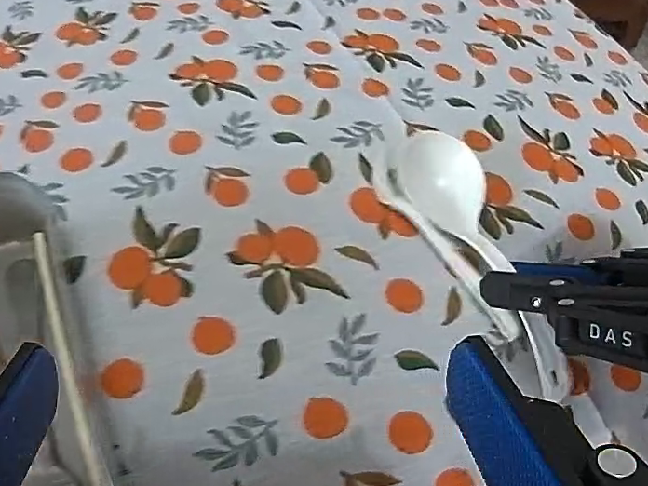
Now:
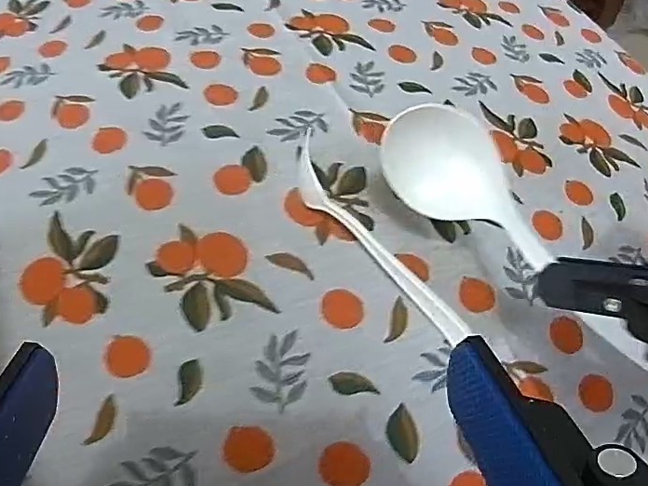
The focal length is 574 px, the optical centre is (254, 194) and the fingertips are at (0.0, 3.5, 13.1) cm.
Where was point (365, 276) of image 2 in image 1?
[424, 268]
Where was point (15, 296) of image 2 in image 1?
[103, 281]
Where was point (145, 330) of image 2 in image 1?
[228, 312]
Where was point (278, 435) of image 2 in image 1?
[351, 405]
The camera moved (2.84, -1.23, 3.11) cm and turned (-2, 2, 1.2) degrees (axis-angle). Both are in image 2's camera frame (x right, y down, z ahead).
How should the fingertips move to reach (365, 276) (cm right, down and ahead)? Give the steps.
In image 1: (424, 268)
Lens distortion: too large to triangulate
Depth by eye ≈ 27.7 cm
Right of the camera = (x - centre x) × depth / focal length = (365 - 254) × 27.7 / 574 = 5.4 cm
Down from the camera = (y - centre y) × depth / focal length = (276 - 194) × 27.7 / 574 = 4.0 cm
Offset = (right, down, depth) - fingertips = (5.4, 4.0, 27.7) - (0.0, 3.5, 13.1) = (5.4, 0.5, 14.6) cm
Is that point where the fingertips would close? no
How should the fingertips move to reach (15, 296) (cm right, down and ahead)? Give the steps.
In image 1: (103, 281)
Lens distortion: too large to triangulate
Depth by eye ≈ 26.2 cm
Right of the camera ≈ -11.8 cm
Down from the camera ≈ 5.0 cm
Offset = (right, down, depth) - fingertips = (-11.8, 5.0, 26.2) - (0.0, 3.5, 13.1) = (-11.8, 1.5, 13.1) cm
Is that point where the fingertips would close? no
